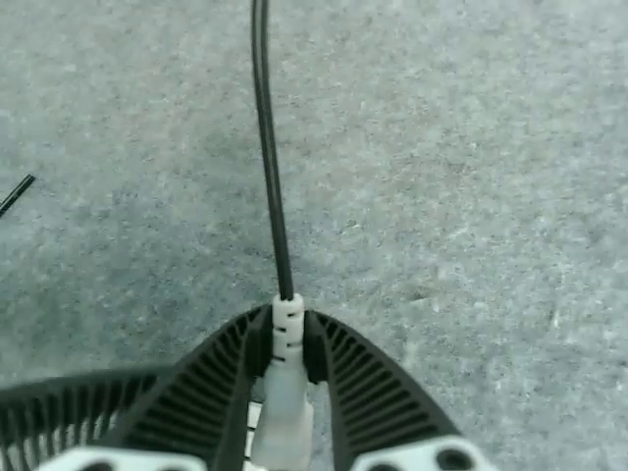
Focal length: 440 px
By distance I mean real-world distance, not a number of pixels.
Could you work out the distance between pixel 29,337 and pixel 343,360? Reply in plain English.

23.6cm

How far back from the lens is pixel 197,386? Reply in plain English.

Depth: 8.9cm.

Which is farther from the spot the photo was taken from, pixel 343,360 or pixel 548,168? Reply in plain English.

Looks like pixel 548,168.

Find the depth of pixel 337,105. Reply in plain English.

26.8cm from the camera.

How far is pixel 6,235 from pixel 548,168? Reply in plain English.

About 32.7cm, straight-line.

